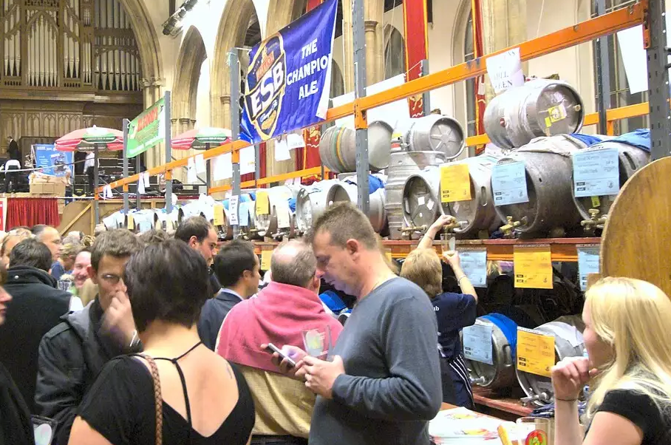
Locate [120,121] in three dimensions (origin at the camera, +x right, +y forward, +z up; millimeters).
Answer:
(-6485, 25575, 3049)

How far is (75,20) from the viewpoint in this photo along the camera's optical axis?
24709mm

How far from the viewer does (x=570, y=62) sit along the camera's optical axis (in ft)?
53.1

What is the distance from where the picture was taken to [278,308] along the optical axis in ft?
8.70

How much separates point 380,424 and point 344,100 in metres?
13.2

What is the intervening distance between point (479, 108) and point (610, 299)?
8214 mm

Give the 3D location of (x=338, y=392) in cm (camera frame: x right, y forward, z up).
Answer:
(0, 223, -43)

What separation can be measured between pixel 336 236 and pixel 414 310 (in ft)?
0.99

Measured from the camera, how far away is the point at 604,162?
3203mm

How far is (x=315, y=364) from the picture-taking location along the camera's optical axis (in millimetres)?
2267

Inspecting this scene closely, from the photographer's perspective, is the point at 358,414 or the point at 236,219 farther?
the point at 236,219

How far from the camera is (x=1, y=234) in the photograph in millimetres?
6479

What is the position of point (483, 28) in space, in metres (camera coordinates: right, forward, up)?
(2.04, 12.23, 2.70)

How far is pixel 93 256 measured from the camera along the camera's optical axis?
2728 mm

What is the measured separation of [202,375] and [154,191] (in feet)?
43.9

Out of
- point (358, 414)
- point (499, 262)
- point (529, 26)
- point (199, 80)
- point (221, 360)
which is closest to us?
point (221, 360)

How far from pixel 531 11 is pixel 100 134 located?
895 centimetres

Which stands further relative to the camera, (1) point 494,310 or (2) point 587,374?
(1) point 494,310

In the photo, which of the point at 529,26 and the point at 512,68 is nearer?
the point at 512,68

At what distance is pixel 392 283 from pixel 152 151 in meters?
23.5

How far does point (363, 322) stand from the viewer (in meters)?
2.34

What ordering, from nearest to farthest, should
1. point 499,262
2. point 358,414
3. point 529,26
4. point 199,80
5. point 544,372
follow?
point 358,414 → point 544,372 → point 499,262 → point 529,26 → point 199,80

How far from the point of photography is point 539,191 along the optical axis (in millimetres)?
3357
